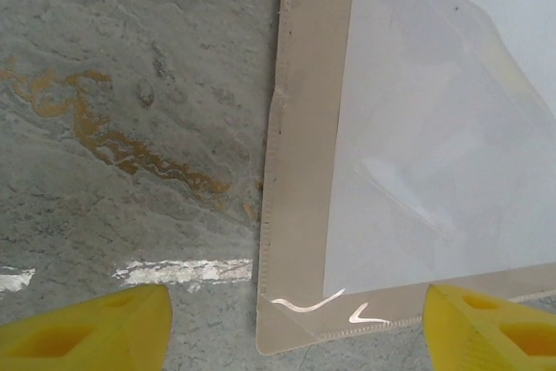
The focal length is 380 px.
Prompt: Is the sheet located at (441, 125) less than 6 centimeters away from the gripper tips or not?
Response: no

